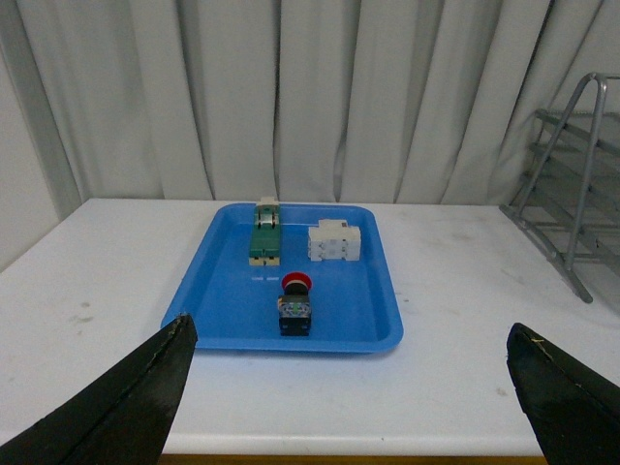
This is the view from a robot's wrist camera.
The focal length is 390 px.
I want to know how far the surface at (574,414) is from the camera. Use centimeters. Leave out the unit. 7.6
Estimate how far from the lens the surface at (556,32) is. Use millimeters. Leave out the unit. 577
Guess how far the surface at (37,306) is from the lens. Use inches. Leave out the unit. 19.4
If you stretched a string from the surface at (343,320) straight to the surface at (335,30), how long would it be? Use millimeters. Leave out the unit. 430
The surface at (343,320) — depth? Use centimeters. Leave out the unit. 47.9
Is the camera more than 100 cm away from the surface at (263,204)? Nope
